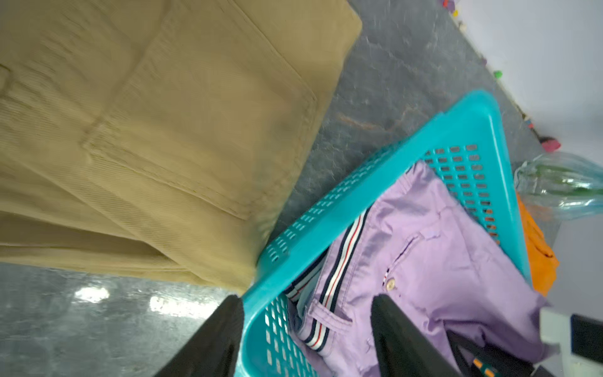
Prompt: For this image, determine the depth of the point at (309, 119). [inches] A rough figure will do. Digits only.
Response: 7

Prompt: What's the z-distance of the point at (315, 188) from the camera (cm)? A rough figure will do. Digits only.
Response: 23

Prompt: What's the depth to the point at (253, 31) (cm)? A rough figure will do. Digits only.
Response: 15

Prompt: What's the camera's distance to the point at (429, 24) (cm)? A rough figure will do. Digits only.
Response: 27

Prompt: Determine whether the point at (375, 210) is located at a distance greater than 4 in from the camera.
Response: yes

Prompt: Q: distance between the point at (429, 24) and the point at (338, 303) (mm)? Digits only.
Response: 339

